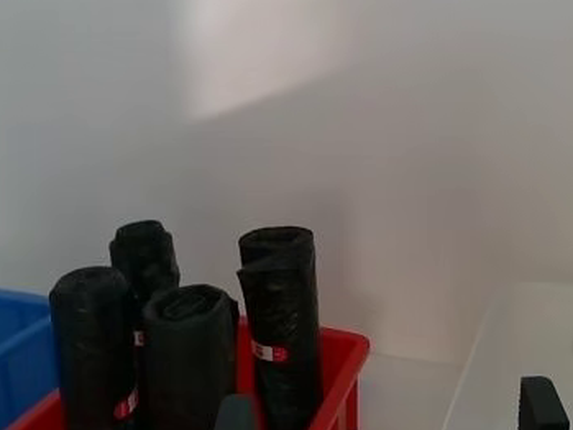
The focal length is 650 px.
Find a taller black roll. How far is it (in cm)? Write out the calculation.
Location: (191, 319)
Edges: (146, 378), (233, 378)
Span in the image = 233 - 146 = 87 px
True span ~ 4.3 cm
Distance from the camera = focal length * true span / span in the image = 650 * 4.3 / 87 = 32.1 cm
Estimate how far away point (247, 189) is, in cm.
57.6
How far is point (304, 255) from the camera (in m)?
0.401
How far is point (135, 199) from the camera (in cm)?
61.1
